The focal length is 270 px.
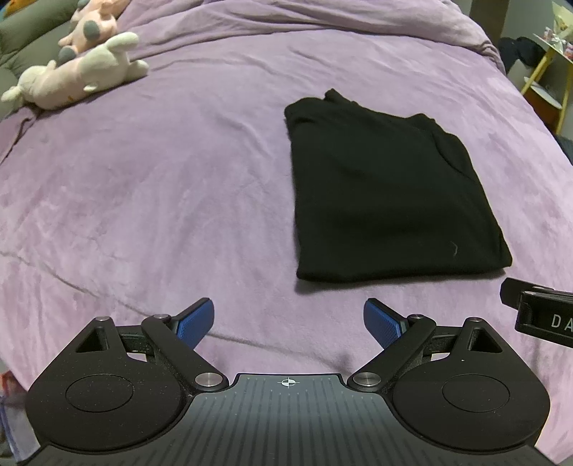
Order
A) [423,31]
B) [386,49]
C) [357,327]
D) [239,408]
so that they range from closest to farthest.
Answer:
[239,408]
[357,327]
[386,49]
[423,31]

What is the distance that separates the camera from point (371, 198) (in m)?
0.235

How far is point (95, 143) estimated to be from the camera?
0.383m

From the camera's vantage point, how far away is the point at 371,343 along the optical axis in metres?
0.194

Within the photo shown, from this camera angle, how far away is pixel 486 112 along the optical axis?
376mm

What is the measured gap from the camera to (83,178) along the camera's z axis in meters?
0.331

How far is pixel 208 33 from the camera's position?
62.6 cm

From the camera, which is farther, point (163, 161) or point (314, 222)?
point (163, 161)

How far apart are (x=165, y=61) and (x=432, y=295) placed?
805 millimetres

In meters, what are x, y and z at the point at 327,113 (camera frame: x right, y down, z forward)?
(0.054, -0.157, 0.317)

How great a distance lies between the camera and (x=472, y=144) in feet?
1.071

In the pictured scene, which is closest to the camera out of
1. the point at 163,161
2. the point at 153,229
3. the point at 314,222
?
the point at 314,222

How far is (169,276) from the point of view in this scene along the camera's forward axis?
0.777 feet

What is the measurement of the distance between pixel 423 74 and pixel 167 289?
620mm

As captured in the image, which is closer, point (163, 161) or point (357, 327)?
point (357, 327)

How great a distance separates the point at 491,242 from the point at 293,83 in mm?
404

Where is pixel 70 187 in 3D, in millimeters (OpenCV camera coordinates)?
(-347, -79, 324)

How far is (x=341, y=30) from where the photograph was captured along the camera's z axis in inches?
24.59

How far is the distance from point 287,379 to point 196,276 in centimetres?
19.1

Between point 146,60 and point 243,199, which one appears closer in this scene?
point 243,199

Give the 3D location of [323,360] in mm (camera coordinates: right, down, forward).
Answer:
(29, 96, 191)

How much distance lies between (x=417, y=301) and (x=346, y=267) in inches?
2.81

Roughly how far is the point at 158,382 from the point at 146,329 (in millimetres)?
32
